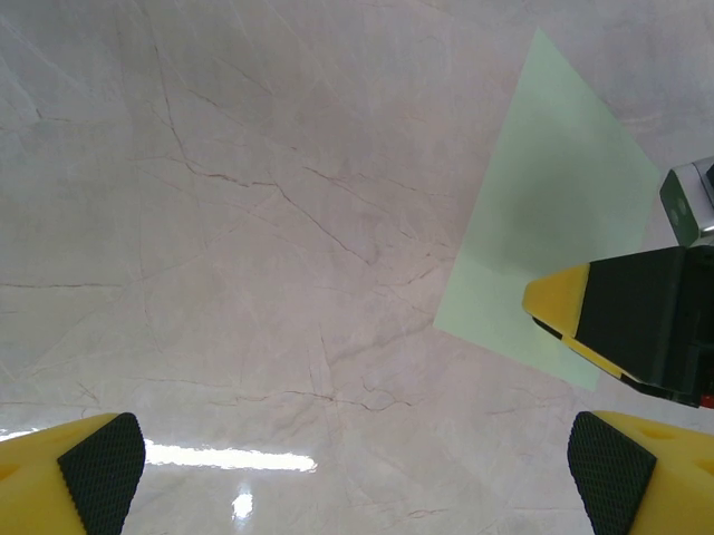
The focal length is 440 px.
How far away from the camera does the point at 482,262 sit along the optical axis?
256 mm

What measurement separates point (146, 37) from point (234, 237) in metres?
0.077

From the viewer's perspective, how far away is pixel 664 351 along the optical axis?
176 mm

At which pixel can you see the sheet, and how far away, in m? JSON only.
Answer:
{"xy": [558, 190], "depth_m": 0.287}

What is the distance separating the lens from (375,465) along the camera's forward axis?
9.01 inches

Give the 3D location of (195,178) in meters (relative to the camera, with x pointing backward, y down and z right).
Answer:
(-0.165, -0.034, -0.059)

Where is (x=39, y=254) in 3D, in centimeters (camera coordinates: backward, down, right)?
(-14.2, -0.5, -10.2)

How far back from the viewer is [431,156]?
0.226 meters

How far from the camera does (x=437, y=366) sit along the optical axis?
245 millimetres

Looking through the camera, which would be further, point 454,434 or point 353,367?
point 454,434

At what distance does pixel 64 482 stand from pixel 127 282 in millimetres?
98

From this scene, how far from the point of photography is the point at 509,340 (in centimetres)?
27.7

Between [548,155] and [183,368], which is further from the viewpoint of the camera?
[548,155]

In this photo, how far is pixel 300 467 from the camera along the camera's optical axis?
8.04 inches

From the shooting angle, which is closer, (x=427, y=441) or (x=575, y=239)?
(x=427, y=441)

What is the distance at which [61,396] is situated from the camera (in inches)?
5.88

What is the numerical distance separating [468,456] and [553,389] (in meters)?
0.090
